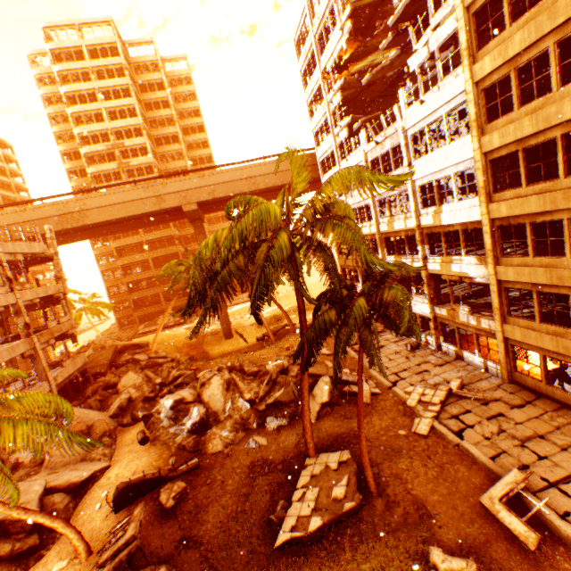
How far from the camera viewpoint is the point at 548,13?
31.5ft

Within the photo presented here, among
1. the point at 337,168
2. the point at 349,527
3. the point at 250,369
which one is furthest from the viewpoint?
the point at 337,168

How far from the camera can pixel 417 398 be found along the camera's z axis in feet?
50.0

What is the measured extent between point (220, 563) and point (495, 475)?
10149 millimetres

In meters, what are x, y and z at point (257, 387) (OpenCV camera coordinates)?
(-1.72, 6.26, 17.50)

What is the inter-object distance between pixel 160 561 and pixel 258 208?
12.6 meters

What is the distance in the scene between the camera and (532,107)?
10852 mm

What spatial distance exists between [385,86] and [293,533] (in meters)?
31.5

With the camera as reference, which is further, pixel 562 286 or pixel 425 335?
pixel 425 335

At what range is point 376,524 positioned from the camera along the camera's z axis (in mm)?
9461

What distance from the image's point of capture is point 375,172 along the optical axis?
26.2ft

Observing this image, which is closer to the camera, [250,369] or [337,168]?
[250,369]

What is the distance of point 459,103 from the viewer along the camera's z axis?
13.7 m

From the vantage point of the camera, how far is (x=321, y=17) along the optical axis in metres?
23.3

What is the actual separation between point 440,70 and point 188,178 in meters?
25.6

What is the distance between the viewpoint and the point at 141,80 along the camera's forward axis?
49.5 metres

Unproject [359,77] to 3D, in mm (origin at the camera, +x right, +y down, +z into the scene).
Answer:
(6177, -17273, 23672)

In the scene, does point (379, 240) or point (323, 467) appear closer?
point (323, 467)

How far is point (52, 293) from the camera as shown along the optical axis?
21.5 metres

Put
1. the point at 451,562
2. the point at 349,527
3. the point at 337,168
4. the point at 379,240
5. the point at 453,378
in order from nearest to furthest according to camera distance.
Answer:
the point at 451,562 → the point at 349,527 → the point at 453,378 → the point at 379,240 → the point at 337,168

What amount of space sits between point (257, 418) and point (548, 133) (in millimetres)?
18183

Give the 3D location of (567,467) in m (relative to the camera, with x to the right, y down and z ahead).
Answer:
(9.84, 6.36, 9.95)

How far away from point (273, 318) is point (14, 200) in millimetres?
62359
